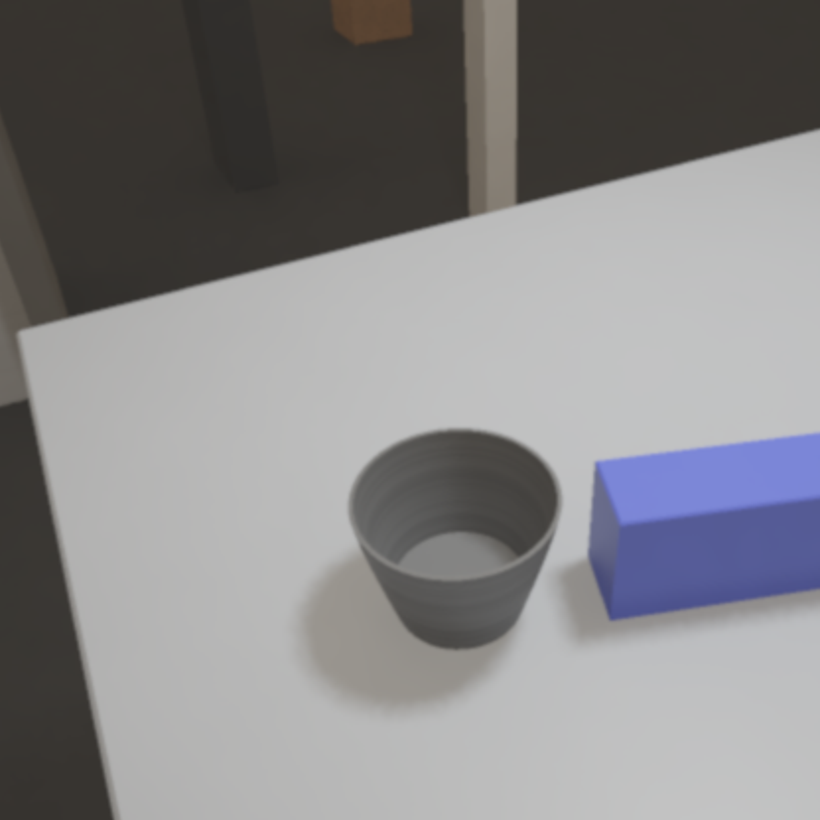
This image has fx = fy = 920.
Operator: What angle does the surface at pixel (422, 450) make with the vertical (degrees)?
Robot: About 11 degrees
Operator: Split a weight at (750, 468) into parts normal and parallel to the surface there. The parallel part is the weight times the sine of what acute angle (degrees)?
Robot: About 0 degrees
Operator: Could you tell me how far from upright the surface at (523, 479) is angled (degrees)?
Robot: About 12 degrees
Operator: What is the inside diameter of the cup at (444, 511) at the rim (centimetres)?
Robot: About 6.9 cm
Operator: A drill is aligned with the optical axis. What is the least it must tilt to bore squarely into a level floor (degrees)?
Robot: About 51 degrees
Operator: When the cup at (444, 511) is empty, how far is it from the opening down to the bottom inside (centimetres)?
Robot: About 4.3 cm
